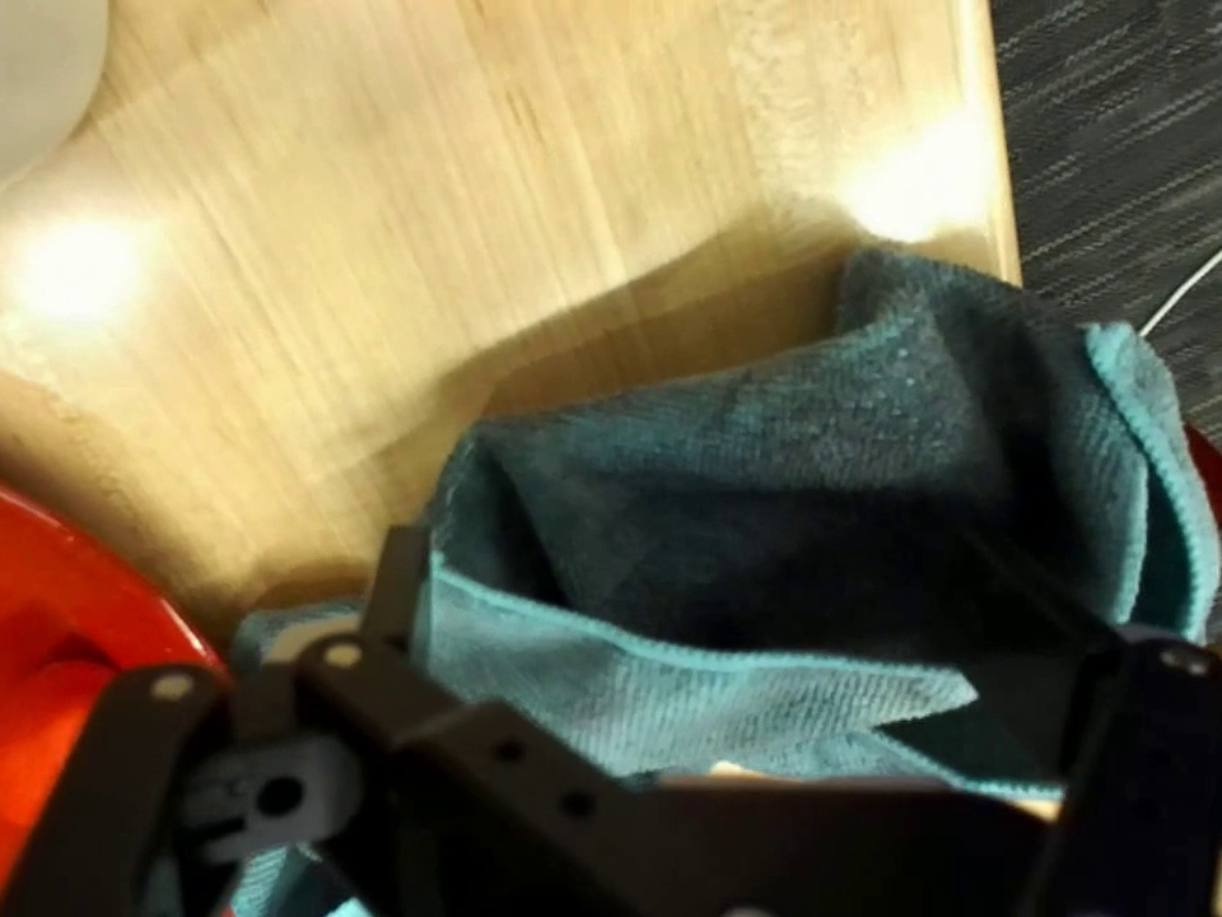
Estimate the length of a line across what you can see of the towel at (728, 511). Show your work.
Actual span ≈ 15.6 cm
Opposite edges: (432, 497), (1216, 534)
Span in the image = sqrt((1216 - 432)^2 + (534 - 497)^2) = 785 px
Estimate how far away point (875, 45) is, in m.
0.196
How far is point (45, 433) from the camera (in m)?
0.241
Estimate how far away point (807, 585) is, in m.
0.224
